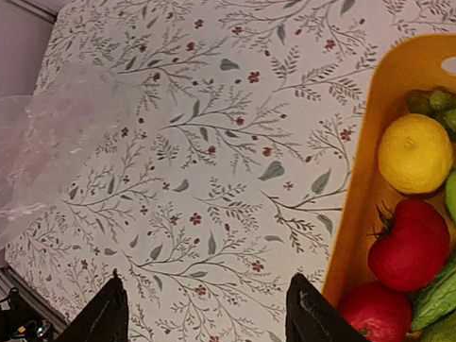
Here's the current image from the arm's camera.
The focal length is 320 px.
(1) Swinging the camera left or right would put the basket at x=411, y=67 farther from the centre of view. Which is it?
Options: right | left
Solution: left
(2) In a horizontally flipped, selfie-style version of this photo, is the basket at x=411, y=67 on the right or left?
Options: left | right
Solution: left
